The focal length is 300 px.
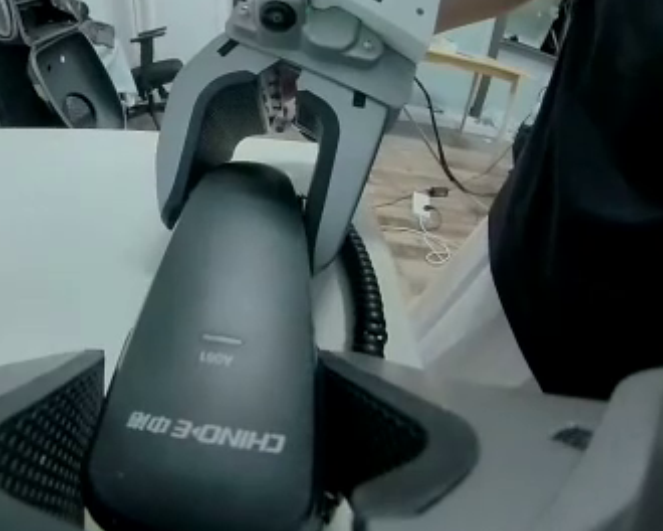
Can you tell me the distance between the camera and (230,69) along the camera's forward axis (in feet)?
0.428

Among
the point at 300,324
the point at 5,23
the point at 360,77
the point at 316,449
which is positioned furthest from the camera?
the point at 5,23

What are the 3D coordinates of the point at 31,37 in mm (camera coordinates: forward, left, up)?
(403, 791, 643)

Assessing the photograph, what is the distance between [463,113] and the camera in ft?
9.818

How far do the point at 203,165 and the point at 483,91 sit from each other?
348.6 cm

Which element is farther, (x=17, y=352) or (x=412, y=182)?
(x=412, y=182)

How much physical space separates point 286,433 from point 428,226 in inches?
66.79

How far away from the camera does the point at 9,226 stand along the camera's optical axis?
0.459 ft

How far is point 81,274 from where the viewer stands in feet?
0.468

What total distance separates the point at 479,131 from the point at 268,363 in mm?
3470

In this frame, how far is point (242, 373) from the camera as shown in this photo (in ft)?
0.278

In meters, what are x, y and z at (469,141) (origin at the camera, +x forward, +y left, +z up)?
(2.761, -1.328, 1.068)

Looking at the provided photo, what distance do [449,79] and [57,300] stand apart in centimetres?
351.4

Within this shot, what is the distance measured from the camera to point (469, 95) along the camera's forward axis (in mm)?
2891

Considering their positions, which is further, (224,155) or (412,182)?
(412,182)

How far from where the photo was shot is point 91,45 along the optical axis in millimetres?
625

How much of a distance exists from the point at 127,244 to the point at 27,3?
3.448 feet

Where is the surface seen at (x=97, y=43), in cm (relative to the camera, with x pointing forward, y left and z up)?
(106.0, 123.8, 127.4)

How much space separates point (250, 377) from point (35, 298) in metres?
0.148

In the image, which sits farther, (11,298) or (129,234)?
(129,234)

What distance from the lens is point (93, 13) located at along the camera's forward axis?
1.380m

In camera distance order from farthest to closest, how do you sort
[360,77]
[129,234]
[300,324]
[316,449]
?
1. [129,234]
2. [360,77]
3. [300,324]
4. [316,449]

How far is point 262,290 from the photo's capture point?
0.104m
